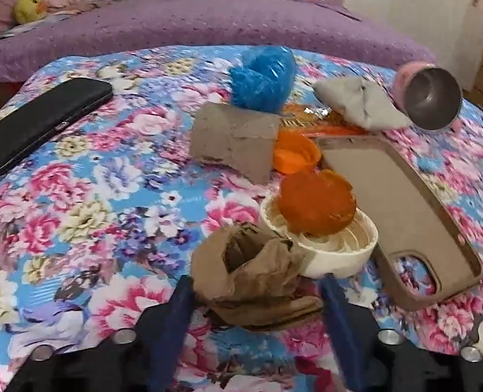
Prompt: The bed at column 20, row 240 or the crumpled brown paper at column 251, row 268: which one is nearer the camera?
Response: The crumpled brown paper is the nearer one.

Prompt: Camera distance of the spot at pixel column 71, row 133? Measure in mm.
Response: Depth: 223 mm.

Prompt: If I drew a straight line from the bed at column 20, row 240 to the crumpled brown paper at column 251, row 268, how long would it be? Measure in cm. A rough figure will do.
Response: My estimate is 14 cm.

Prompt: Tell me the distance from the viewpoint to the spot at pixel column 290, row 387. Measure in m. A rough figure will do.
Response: About 0.09 m.

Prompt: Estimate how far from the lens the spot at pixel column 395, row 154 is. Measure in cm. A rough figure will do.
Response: 22 cm from the camera.

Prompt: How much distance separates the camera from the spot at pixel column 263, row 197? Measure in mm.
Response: I'd estimate 180 mm.

